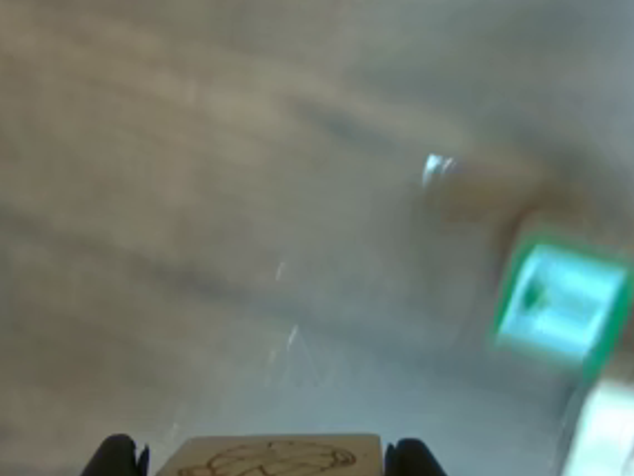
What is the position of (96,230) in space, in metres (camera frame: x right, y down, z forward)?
(-0.079, -0.003, 0.258)

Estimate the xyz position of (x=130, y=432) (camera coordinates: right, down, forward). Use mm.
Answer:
(-70, 73, 271)

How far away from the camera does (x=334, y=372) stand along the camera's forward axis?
24.2cm

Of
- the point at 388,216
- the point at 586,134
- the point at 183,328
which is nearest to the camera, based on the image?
the point at 586,134

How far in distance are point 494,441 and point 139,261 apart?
0.134 m

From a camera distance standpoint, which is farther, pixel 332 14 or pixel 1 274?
pixel 1 274

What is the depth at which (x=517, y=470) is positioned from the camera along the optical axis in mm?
230

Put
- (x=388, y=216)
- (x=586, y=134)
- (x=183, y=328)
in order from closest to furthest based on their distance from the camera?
1. (x=586, y=134)
2. (x=388, y=216)
3. (x=183, y=328)

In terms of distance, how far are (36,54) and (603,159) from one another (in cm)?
19.0

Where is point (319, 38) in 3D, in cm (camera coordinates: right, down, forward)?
(0.1, -6.1, 22.0)

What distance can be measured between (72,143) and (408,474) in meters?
0.205

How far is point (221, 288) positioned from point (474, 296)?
0.278 feet

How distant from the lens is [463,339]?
0.227 meters

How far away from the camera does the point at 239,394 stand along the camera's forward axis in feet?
0.834

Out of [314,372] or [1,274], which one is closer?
[314,372]

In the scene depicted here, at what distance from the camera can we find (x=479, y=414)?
0.230m

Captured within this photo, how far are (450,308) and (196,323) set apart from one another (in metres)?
0.088

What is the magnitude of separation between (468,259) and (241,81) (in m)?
0.091

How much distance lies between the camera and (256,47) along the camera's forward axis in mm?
227

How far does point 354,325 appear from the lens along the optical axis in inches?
9.29

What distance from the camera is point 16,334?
278 millimetres

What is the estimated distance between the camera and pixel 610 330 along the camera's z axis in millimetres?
183

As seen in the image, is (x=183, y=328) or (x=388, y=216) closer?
(x=388, y=216)
